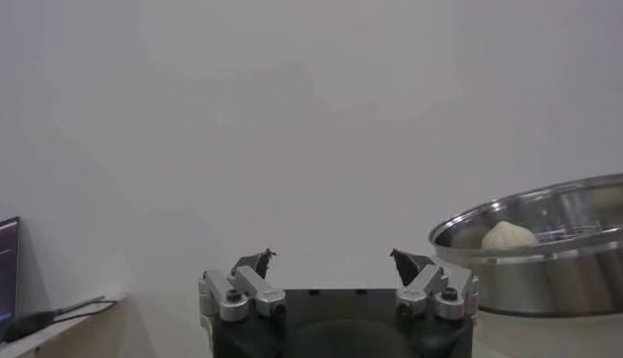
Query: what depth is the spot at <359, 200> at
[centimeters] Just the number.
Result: 71.6
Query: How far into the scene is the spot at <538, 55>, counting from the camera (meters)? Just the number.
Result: 0.705
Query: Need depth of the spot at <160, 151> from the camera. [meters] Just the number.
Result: 0.722
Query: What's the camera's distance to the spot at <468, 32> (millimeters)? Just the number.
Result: 700
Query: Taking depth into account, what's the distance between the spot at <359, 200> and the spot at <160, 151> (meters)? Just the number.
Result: 0.453
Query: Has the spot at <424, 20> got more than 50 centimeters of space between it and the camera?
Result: yes
